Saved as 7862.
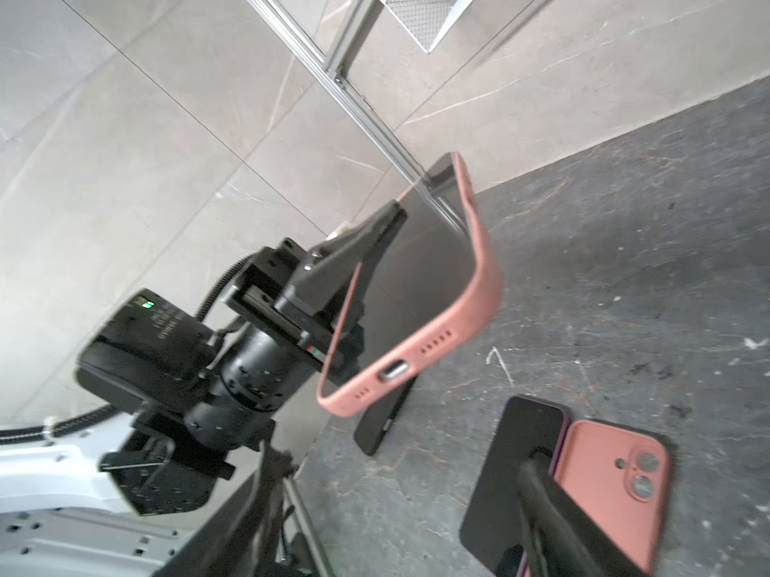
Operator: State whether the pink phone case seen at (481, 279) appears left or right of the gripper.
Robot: right
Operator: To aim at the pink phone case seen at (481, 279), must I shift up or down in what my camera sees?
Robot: up
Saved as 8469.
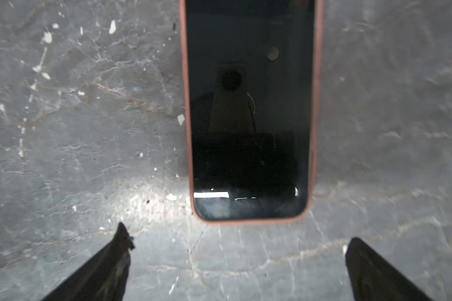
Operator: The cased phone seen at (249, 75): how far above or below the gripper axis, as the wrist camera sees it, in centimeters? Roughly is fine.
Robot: 5 up
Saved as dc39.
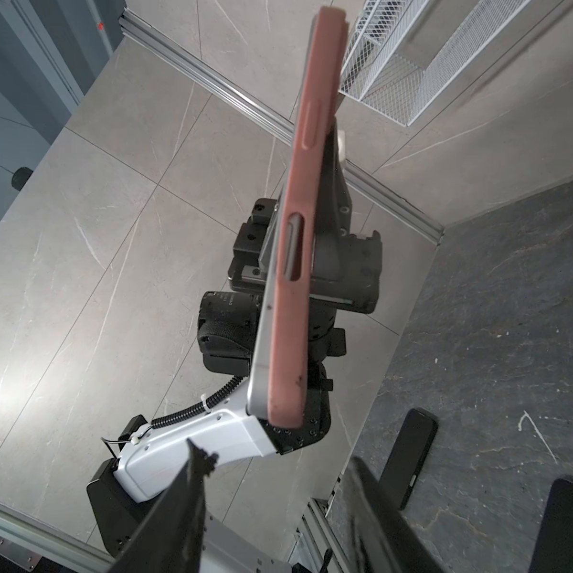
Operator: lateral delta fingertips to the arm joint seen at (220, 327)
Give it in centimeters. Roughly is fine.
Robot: 4 to the left
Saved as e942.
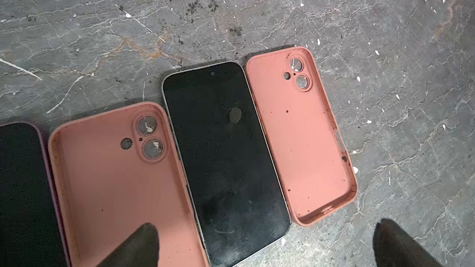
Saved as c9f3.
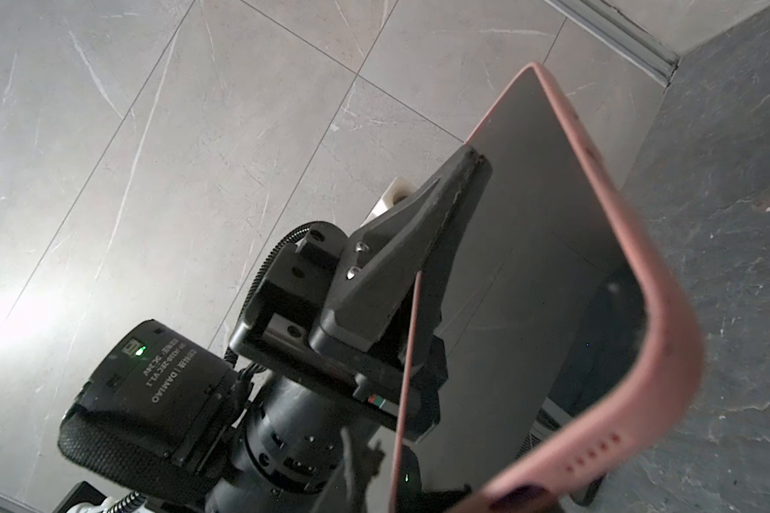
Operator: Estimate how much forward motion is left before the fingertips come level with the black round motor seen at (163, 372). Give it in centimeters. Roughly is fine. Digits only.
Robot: 9
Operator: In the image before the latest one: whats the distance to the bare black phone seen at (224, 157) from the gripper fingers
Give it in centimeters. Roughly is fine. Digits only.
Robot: 12
